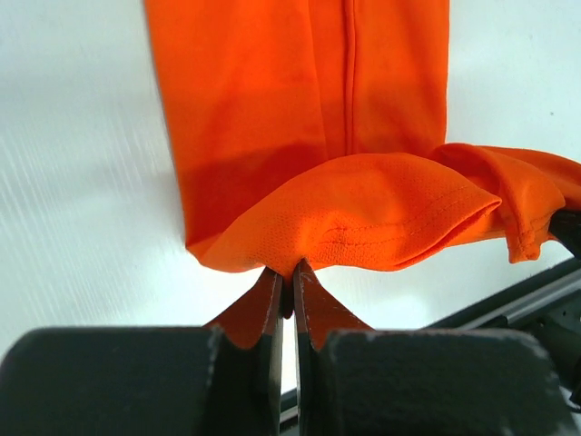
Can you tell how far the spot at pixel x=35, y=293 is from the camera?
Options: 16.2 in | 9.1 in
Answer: 9.1 in
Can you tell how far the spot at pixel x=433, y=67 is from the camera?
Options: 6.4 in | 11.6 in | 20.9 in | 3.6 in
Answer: 11.6 in
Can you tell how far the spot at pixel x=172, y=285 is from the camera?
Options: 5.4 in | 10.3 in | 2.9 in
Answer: 10.3 in
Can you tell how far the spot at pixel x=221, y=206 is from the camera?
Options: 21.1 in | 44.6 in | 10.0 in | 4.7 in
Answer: 10.0 in
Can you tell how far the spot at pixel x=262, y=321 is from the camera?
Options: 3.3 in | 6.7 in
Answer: 3.3 in
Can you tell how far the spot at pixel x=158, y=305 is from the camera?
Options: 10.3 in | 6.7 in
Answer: 10.3 in
